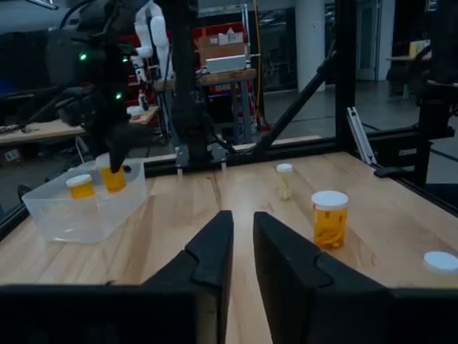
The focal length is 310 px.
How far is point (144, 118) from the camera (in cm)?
222.9
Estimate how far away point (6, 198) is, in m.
3.275
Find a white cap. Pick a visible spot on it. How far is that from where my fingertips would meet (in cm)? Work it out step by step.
Where the fingertips would meet: at (248, 229), depth: about 11.0 cm
White cap: at (328, 200), depth: about 39.7 cm
Forward = object depth - fingertip depth = 39.7 - 11.0 = 28.7 cm
Right of the fingertips: about 13.0 cm
Down from the fingertips: about 1.3 cm
Distance = sqrt(forward^2 + right^2 + down^2) = sqrt(28.7^2 + 13.0^2 + 1.3^2) = 31.5 cm
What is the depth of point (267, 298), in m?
0.087
